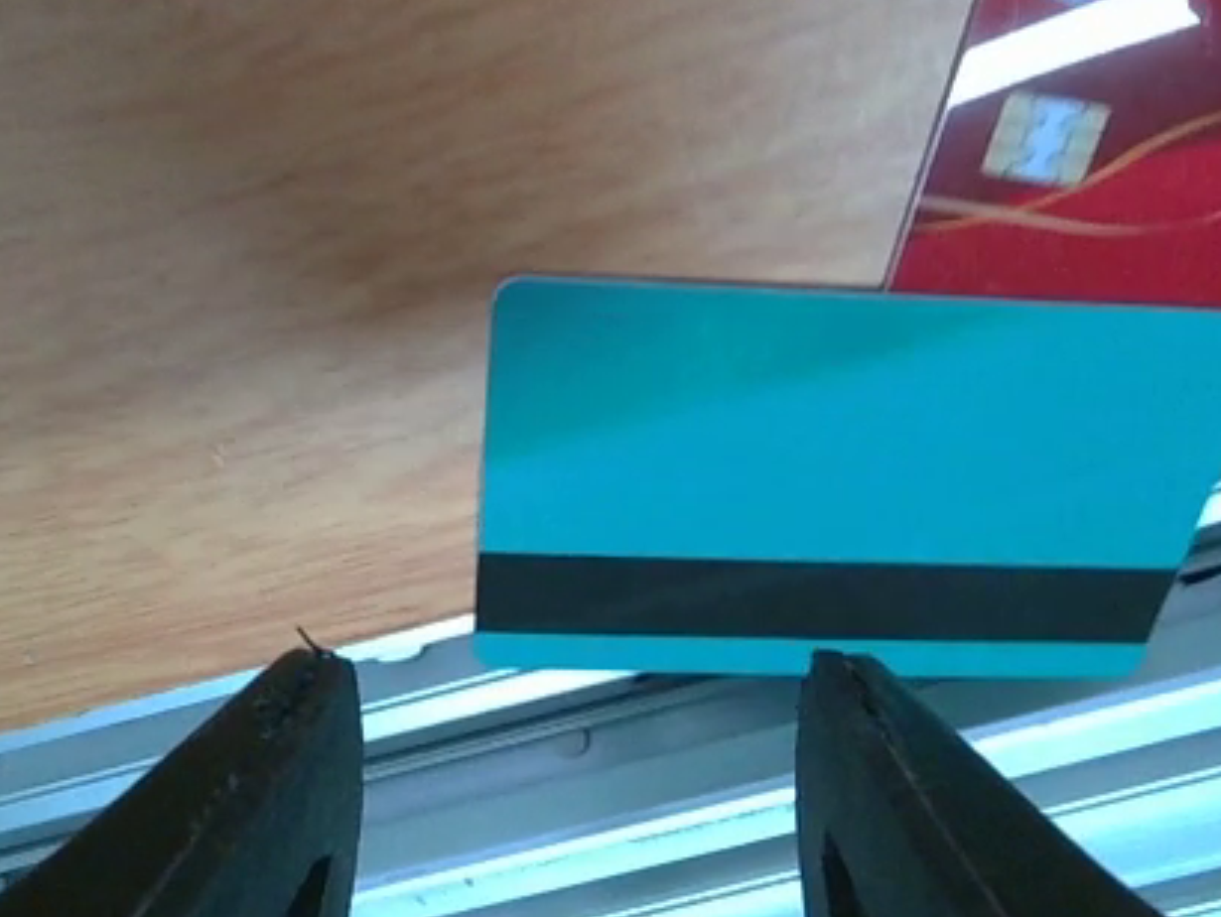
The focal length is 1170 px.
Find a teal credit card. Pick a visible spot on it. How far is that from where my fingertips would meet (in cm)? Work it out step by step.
Where the fingertips would meet: at (579, 716), depth ~ 9.5 cm
Teal credit card: at (743, 477), depth ~ 13.3 cm
Ahead = object depth - fingertip depth = 13.3 - 9.5 = 3.8 cm
Right of the fingertips ~ 1.9 cm
Down from the fingertips ~ -1.4 cm
Distance = sqrt(ahead**2 + right**2 + down**2) = sqrt(3.8**2 + 1.9**2 + (-1.4)**2) = 4.5 cm
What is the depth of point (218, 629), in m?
0.14
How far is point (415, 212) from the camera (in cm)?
11.5
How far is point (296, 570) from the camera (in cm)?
13.5
